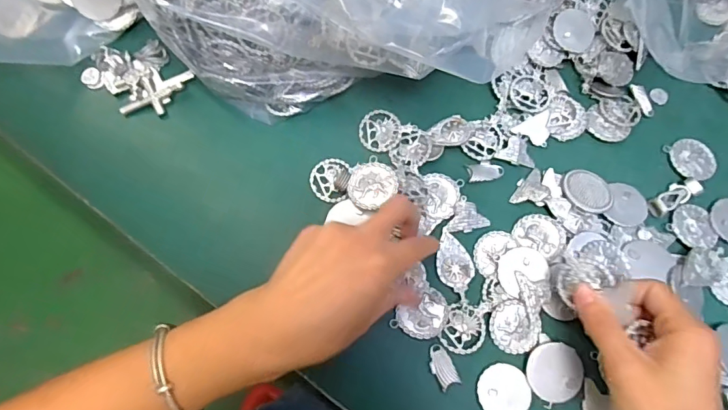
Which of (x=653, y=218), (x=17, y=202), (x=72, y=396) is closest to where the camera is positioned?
(x=72, y=396)

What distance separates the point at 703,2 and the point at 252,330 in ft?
1.537

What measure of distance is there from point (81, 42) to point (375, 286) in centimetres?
32.0

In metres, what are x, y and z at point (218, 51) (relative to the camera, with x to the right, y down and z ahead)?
(-0.102, -0.108, 0.327)

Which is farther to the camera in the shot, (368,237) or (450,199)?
(450,199)

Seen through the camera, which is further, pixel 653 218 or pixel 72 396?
pixel 653 218

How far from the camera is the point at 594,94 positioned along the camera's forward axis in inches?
15.38

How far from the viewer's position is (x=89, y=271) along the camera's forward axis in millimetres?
1060

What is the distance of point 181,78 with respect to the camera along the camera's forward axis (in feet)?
1.262

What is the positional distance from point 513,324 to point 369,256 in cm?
13.8

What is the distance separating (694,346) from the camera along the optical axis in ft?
0.840

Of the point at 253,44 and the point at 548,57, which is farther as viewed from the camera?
the point at 548,57

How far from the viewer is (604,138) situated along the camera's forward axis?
38.2 centimetres

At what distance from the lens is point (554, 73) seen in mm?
395

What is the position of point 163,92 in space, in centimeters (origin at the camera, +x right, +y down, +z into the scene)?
(-16.1, -9.1, 37.6)

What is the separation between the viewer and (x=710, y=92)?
39.2 centimetres

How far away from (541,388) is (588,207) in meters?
0.137

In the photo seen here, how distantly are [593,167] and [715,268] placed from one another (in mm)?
113

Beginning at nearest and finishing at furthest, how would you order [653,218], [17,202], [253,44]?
1. [253,44]
2. [653,218]
3. [17,202]

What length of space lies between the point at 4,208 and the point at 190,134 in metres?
0.963

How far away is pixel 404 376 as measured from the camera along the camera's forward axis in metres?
0.336

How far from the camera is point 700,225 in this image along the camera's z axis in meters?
0.365

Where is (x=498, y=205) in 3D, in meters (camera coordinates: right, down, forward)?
(0.107, 0.000, 0.368)
